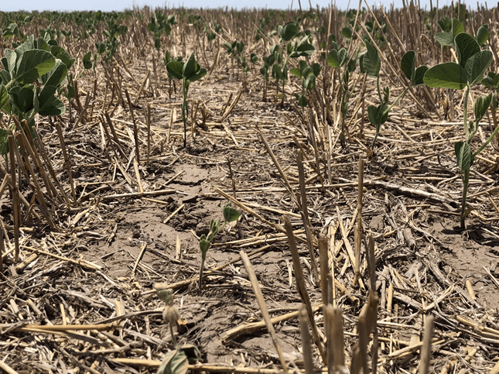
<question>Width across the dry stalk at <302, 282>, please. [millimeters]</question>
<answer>about 5 mm</answer>
